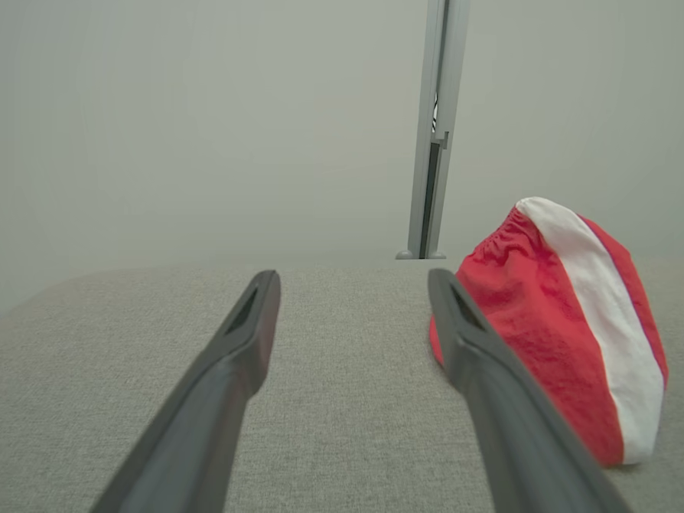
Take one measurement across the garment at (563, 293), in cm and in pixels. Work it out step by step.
Real size: about 16.9 cm
Endpoints: (505, 219), (660, 416)
Size in the image = sqrt((660 - 505)^2 + (416 - 219)^2) = 251 px
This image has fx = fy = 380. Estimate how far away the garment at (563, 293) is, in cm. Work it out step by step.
Distance = focal length * real size / size in the image = 380 * 16.9 / 251 = 25.6 cm
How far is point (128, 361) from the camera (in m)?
0.306
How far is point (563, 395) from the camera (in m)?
0.237
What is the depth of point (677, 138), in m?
0.798
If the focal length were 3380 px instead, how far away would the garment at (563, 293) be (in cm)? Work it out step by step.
Distance = focal length * real size / size in the image = 3380 * 16.9 / 251 = 227.6 cm
